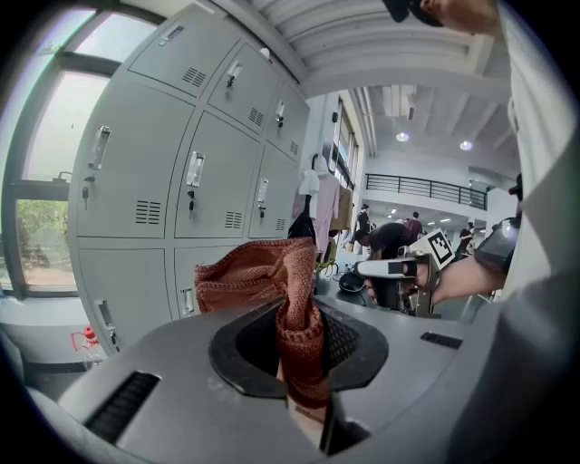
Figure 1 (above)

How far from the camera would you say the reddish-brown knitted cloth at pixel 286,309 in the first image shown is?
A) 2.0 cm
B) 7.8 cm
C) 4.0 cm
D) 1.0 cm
B)
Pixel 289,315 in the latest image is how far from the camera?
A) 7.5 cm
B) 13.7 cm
A)
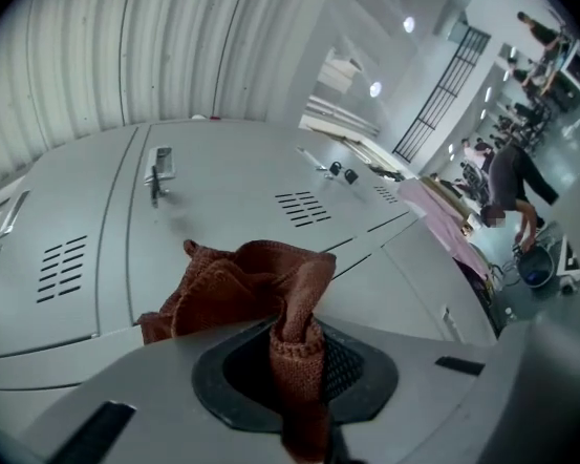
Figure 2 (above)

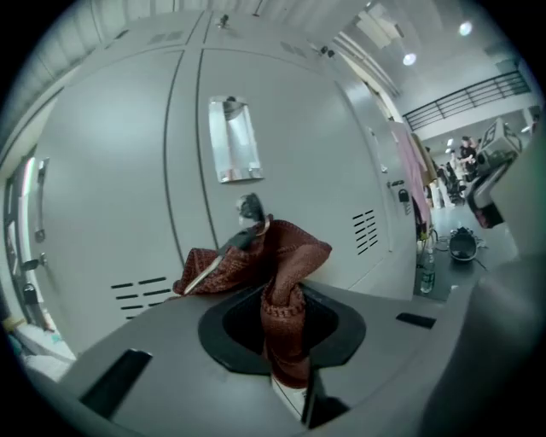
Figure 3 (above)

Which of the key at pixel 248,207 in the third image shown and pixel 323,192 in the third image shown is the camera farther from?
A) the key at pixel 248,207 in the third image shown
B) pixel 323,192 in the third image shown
B)
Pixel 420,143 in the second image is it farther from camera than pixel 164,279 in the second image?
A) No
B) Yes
B)
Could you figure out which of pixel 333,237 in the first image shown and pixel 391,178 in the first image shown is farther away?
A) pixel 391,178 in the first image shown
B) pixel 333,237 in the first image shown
A)
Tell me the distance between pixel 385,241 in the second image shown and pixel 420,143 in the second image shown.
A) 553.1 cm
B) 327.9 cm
A)
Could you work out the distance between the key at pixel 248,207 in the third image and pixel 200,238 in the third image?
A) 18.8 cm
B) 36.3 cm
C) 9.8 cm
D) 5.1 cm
D)
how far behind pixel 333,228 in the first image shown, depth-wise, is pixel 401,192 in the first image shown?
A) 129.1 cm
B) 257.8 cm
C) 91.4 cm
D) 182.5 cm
B)
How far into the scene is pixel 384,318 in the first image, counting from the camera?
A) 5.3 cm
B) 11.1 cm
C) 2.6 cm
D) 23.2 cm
A)
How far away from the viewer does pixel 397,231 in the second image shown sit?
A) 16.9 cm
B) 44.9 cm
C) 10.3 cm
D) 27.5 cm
D)
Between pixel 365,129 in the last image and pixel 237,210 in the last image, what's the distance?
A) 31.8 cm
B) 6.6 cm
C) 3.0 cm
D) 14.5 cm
A)
